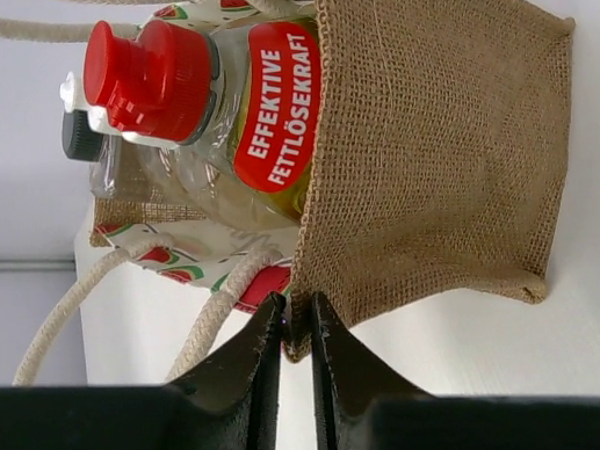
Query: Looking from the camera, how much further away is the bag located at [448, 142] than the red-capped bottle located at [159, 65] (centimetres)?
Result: Relative to the red-capped bottle located at [159, 65], the bag located at [448, 142] is further back by 5.2 centimetres.
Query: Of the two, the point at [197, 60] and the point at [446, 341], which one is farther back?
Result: Between the point at [197, 60] and the point at [446, 341], the greater distance from the camera belongs to the point at [446, 341].
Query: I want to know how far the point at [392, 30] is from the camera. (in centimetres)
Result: Along the camera's viewing axis, the point at [392, 30] is 14.4 centimetres out.
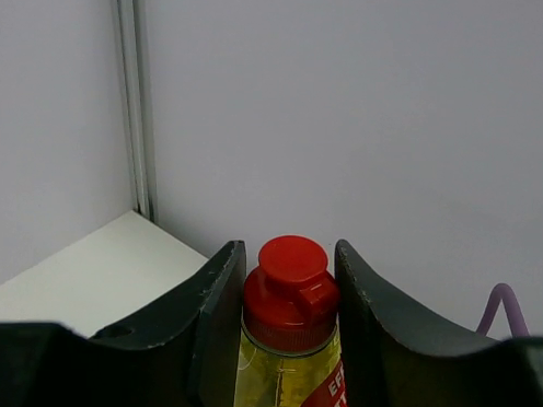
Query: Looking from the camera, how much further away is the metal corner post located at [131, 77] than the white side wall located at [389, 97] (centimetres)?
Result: Relative to the white side wall located at [389, 97], the metal corner post located at [131, 77] is further back by 19.2 centimetres.
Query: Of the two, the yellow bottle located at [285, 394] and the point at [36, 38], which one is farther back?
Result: Between the yellow bottle located at [285, 394] and the point at [36, 38], the greater distance from the camera belongs to the point at [36, 38].
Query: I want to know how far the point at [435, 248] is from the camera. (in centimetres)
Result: Along the camera's viewing axis, the point at [435, 248] is 46.7 centimetres out.
